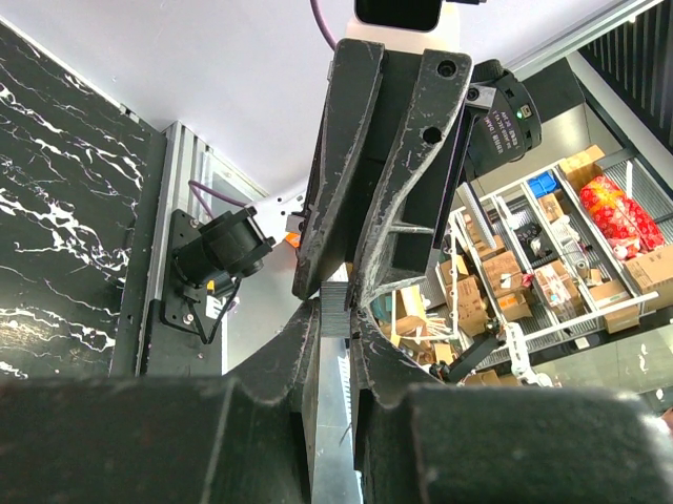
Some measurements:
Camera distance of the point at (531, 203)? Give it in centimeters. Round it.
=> Roughly 378 cm
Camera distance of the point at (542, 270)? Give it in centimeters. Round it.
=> Roughly 358 cm
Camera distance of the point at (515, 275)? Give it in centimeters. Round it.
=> Roughly 369 cm
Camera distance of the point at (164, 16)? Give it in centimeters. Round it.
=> Roughly 61 cm
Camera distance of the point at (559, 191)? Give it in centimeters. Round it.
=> Roughly 374 cm
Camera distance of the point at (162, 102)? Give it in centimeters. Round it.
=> Roughly 73 cm
